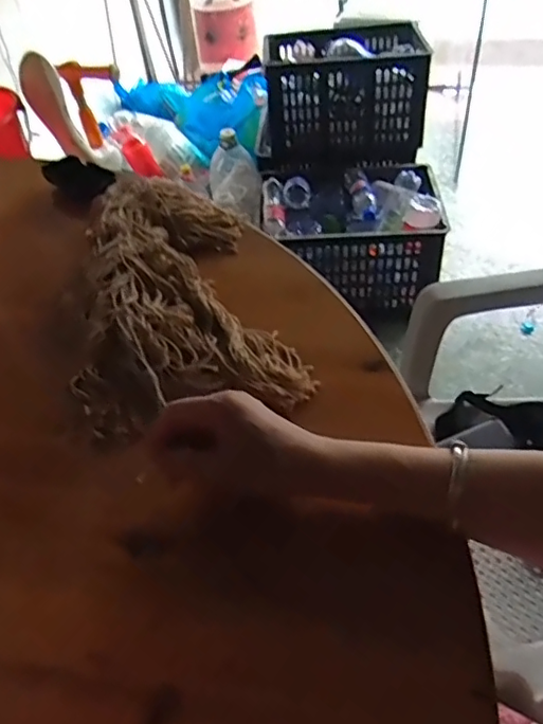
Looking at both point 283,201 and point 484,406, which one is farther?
point 283,201

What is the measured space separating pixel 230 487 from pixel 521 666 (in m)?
0.467

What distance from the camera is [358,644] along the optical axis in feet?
1.175

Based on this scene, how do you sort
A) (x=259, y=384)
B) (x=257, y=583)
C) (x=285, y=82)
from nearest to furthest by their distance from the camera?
(x=257, y=583)
(x=259, y=384)
(x=285, y=82)

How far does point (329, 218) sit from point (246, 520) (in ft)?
4.401

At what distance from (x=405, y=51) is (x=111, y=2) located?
3.956ft

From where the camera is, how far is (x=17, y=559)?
16.88 inches

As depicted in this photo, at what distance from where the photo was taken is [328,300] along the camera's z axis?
60.5 centimetres

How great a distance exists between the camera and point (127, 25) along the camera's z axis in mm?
2350

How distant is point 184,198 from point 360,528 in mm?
446

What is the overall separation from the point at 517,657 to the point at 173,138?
1921mm

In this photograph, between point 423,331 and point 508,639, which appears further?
point 423,331

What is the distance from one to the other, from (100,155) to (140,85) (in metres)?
1.233

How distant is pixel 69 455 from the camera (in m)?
0.501

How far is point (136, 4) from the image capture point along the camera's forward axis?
2.359 meters

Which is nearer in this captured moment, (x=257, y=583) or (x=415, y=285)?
(x=257, y=583)

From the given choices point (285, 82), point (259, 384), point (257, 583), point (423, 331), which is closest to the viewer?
point (257, 583)

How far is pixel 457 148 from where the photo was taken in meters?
2.345

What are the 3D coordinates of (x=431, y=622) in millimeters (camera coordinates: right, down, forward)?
(97, 159, 358)

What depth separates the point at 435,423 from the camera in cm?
90.2

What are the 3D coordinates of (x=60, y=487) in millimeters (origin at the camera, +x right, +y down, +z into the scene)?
(-167, 100, 473)

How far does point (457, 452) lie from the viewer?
0.393 m

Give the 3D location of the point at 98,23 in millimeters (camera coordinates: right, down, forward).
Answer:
(-623, -1222, 2200)
